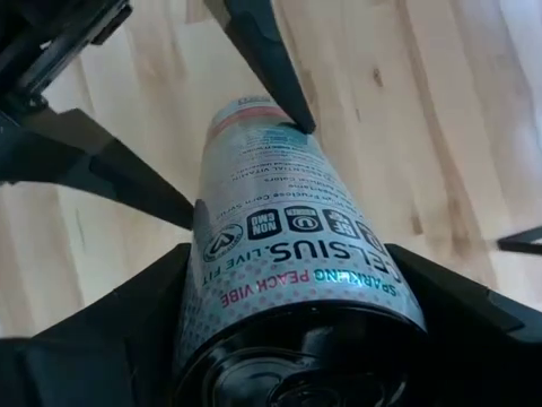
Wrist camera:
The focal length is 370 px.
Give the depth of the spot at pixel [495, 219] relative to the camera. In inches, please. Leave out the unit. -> 13.9
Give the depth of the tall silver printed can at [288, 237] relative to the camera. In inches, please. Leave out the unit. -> 3.0
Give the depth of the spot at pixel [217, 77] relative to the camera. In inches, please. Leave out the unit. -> 13.1
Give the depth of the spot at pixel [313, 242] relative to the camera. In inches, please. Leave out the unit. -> 3.0
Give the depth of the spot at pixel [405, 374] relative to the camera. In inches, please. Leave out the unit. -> 2.9
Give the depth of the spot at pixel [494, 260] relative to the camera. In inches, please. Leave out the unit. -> 13.8
